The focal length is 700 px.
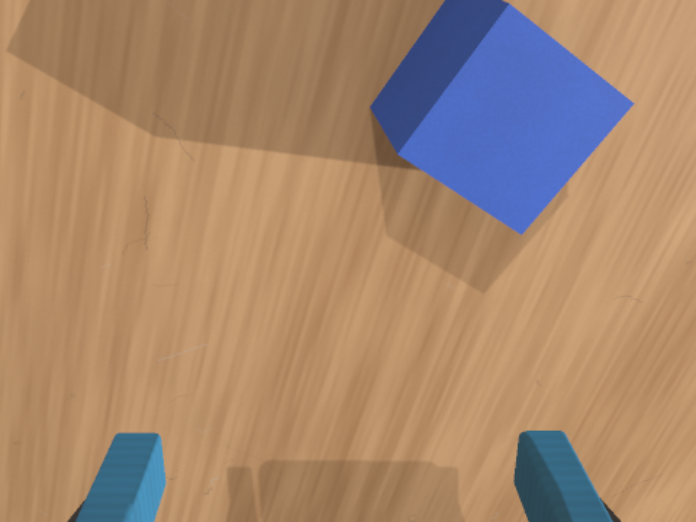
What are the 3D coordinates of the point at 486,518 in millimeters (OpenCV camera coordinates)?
(55, 102, 279)

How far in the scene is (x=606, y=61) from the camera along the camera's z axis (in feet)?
0.65

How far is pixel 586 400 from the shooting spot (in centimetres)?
25.6

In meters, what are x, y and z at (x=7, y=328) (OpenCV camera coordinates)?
(-0.104, 0.021, 0.211)

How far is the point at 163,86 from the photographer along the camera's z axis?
18.3 cm

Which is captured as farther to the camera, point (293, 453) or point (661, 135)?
point (293, 453)

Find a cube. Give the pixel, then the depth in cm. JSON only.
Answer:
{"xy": [496, 109], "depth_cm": 15.8}

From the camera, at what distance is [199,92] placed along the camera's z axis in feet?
0.61

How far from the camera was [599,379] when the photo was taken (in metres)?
0.25

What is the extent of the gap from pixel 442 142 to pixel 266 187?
0.201ft

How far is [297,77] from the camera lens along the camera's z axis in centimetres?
18.7

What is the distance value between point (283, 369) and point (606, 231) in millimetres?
113

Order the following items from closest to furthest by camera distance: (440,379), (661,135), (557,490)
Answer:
(557,490), (661,135), (440,379)

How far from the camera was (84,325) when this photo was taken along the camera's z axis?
0.21 metres

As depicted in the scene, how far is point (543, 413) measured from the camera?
0.842ft

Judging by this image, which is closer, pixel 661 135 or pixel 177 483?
pixel 661 135

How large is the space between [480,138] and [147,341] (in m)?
0.12
